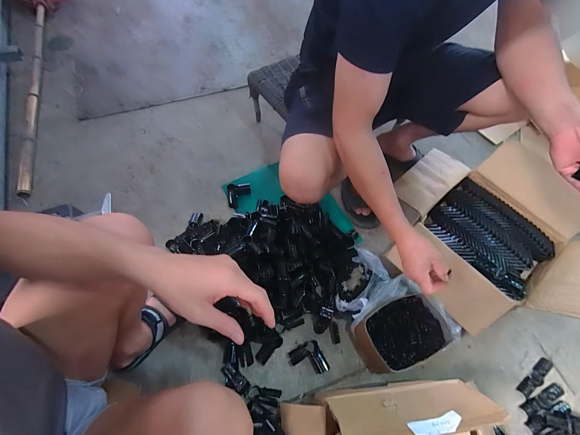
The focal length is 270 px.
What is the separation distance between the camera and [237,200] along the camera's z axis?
2.968ft

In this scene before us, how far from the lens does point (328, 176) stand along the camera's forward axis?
0.594 meters

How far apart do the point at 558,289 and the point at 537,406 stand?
0.305m

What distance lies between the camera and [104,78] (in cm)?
113.7

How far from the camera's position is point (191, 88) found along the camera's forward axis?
1.127 m

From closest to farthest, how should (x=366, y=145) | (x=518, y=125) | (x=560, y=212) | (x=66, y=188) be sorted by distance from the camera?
1. (x=366, y=145)
2. (x=560, y=212)
3. (x=66, y=188)
4. (x=518, y=125)

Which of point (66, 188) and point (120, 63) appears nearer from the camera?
point (66, 188)

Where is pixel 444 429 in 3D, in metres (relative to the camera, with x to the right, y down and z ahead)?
(0.261, 0.359, 0.461)

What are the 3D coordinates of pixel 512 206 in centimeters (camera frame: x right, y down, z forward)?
(68.0, -3.3, 83.3)

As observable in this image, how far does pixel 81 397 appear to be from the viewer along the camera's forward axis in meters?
0.445

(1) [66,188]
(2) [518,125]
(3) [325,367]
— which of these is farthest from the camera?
(2) [518,125]

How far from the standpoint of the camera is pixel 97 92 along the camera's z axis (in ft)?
3.604

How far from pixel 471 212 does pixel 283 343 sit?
0.676 meters

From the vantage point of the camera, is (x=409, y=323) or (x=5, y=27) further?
(x=5, y=27)

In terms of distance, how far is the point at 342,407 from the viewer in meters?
0.532

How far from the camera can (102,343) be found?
17.79 inches

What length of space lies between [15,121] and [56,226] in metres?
1.031

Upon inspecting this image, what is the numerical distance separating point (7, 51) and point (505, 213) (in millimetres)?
1842

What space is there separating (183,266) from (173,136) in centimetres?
85.6

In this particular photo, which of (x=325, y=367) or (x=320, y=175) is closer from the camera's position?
(x=320, y=175)

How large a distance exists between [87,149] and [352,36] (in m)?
0.947

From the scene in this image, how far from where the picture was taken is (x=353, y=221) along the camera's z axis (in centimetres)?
91.6

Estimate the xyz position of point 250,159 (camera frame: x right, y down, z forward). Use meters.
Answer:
(-0.147, -0.217, 1.008)
